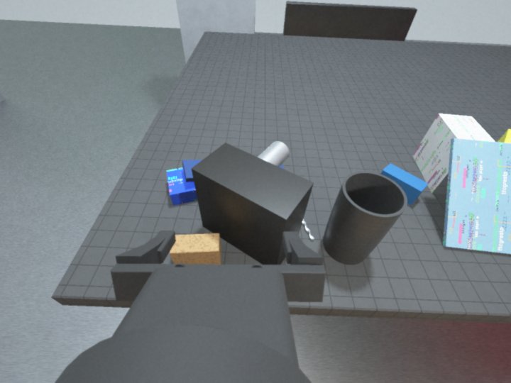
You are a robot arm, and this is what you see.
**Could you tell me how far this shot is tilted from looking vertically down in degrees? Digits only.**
43

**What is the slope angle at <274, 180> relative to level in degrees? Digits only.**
0

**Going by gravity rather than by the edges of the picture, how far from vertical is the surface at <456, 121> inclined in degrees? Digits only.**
90

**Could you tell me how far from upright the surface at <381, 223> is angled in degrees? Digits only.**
0

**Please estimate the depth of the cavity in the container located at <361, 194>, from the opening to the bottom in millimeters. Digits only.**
104

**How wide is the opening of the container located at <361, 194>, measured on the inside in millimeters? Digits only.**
63

